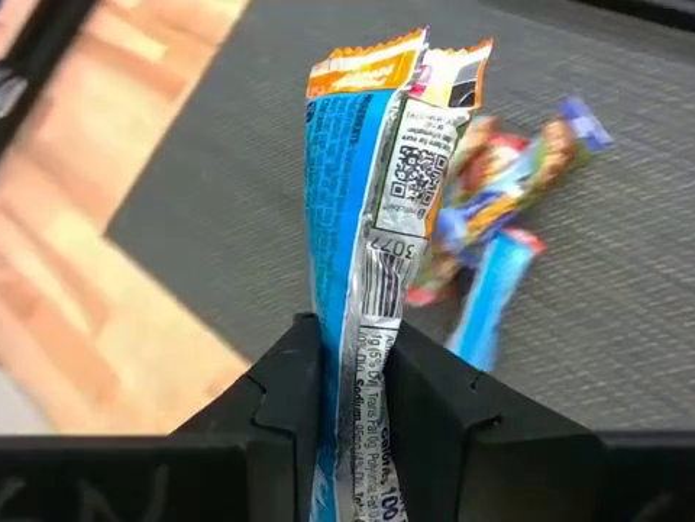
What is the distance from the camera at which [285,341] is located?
89mm

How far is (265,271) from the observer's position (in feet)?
1.265

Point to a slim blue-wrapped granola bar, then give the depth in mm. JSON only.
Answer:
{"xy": [362, 218], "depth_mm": 85}

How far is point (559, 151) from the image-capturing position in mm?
301

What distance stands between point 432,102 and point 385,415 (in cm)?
5.9

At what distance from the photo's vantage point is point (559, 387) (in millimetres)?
300

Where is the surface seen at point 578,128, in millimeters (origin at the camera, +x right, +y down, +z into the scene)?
(147, -85, 311)

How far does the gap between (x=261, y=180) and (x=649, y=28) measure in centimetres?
30.0

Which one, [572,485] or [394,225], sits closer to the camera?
[572,485]

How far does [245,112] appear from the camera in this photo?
428mm

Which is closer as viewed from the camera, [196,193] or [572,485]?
[572,485]

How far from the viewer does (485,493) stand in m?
0.056

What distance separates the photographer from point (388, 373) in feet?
0.295

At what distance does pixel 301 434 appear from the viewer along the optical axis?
66 millimetres

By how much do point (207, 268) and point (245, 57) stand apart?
8.12 inches

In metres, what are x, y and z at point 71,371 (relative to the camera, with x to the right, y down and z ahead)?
(-0.265, 0.106, 0.432)

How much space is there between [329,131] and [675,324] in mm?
283

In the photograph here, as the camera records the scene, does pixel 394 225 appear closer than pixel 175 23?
Yes
